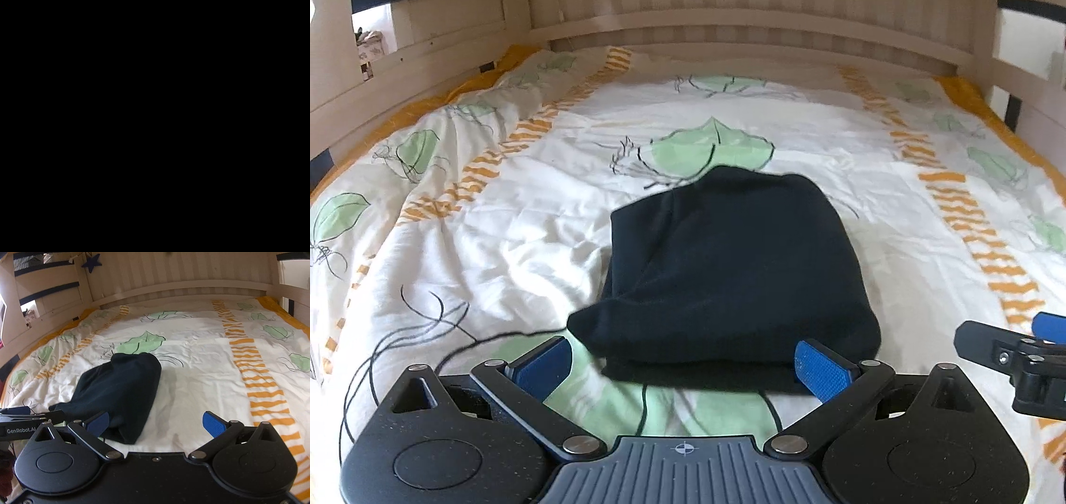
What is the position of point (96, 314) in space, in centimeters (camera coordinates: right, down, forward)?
(-57.5, -61.0, 118.9)

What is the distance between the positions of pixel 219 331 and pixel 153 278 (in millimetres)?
910

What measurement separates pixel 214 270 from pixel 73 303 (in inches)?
52.59

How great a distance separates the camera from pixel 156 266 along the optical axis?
1002mm

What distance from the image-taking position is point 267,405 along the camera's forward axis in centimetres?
23.3

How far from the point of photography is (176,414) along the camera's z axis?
27.6 centimetres

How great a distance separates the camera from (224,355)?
427mm

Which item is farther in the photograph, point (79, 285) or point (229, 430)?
point (79, 285)

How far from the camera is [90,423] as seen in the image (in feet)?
0.308

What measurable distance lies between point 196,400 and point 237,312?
0.815m

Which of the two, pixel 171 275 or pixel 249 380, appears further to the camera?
pixel 171 275

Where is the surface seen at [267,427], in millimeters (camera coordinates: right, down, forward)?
(71, 31, 69)

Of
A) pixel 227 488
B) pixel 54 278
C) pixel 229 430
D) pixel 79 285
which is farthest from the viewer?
pixel 79 285

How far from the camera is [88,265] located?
102.4 cm

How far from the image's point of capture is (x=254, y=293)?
0.896 meters

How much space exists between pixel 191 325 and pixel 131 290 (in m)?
0.847

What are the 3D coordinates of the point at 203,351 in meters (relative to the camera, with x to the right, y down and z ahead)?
(0.156, -0.091, 0.466)

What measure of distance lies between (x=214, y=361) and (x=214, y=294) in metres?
0.969

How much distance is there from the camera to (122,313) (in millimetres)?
1192

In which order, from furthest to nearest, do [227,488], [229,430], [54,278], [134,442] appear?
[54,278] → [134,442] → [229,430] → [227,488]

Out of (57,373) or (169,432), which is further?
(57,373)

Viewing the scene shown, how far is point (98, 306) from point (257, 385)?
1561 millimetres

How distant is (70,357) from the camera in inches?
25.78
